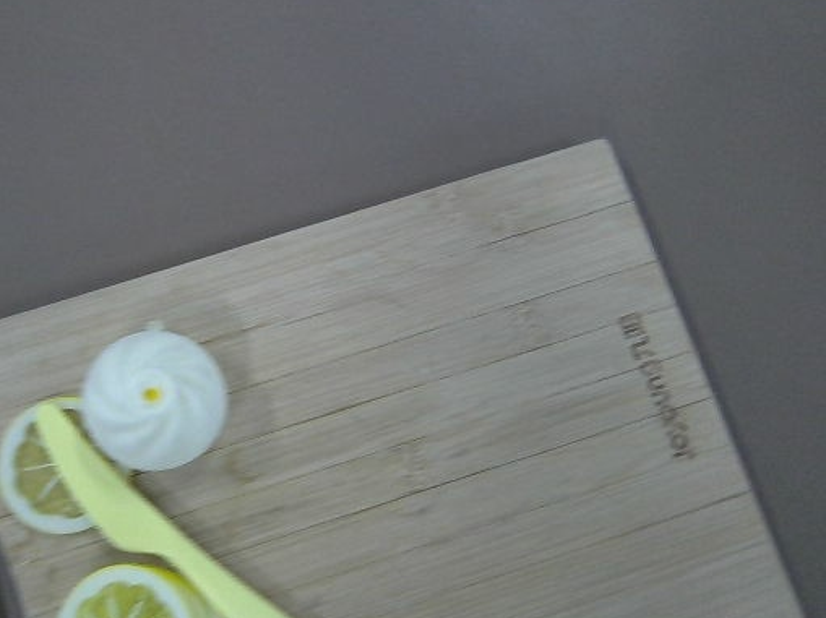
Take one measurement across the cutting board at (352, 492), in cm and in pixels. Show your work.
Physical span: about 31.6 cm
Opposite edges: (22, 593), (708, 385)
Apparent span = sqrt((708 - 22)^2 + (593 - 385)^2) = 717 px
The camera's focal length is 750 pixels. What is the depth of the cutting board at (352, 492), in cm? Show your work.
Distance from the camera = focal length * physical span / apparent span = 750 * 31.6 / 717 = 33.1 cm
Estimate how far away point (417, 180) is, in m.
0.37
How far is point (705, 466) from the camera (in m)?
0.34
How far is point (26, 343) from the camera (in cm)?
33.5
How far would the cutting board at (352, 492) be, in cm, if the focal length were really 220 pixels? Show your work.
Distance from the camera = focal length * physical span / apparent span = 220 * 31.6 / 717 = 9.7 cm
